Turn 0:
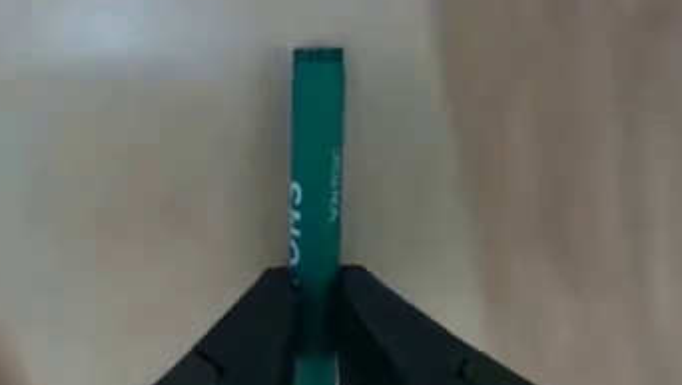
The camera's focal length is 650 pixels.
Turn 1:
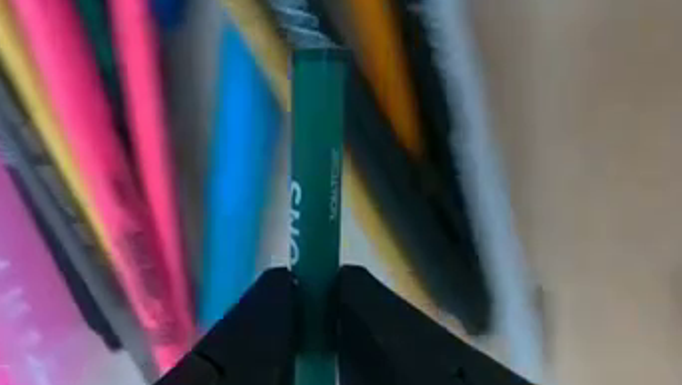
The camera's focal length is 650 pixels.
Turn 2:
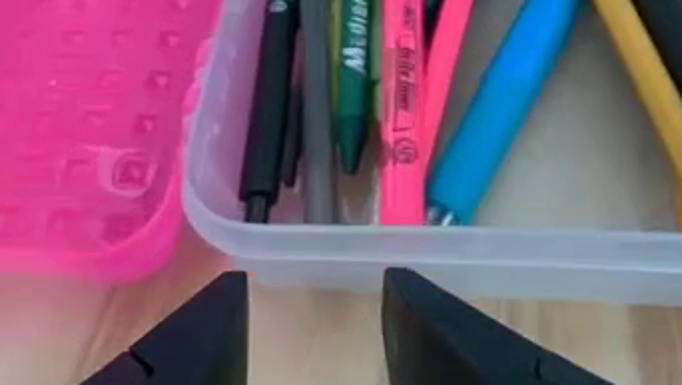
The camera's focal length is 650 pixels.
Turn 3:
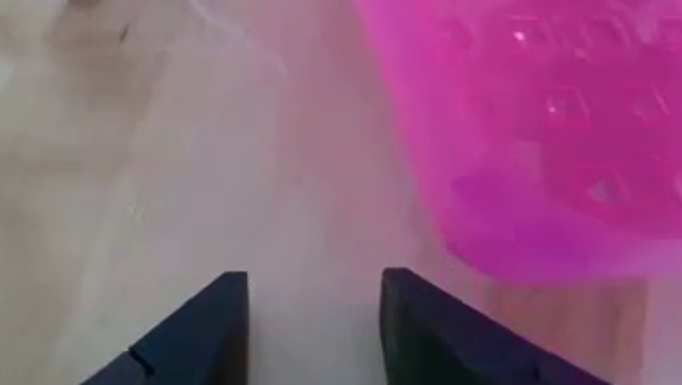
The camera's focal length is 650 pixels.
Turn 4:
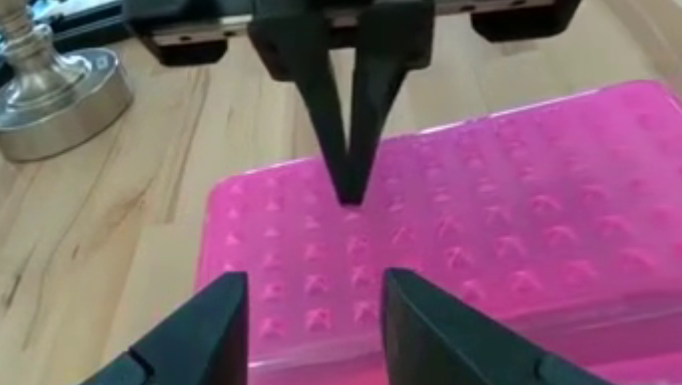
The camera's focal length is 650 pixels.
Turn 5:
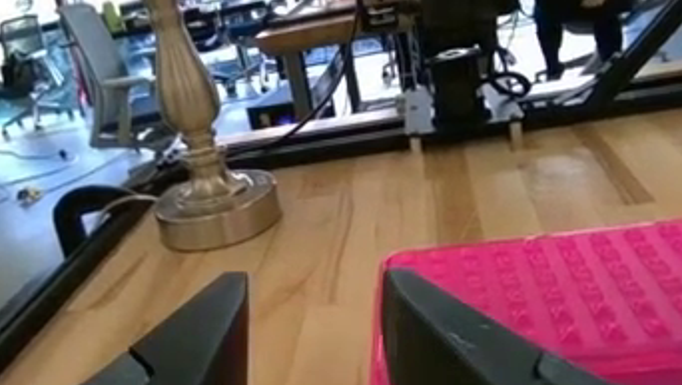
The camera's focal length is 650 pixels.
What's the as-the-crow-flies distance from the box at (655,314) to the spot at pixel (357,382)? 0.164 m
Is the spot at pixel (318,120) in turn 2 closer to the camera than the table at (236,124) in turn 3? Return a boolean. False
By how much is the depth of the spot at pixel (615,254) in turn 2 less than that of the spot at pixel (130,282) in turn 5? 0.445 m
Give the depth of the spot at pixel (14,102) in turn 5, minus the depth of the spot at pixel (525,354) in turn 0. 4.274 m
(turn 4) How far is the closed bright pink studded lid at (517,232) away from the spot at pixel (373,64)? 0.083 m
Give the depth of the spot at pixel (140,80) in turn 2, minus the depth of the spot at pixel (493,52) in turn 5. -0.532 m
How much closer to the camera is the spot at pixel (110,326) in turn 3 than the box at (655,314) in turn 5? 0.193 m
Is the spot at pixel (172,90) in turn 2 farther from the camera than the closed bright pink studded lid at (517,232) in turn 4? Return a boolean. False
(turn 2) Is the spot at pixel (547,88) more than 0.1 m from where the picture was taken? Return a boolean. True
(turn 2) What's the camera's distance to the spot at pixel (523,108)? 0.165 m
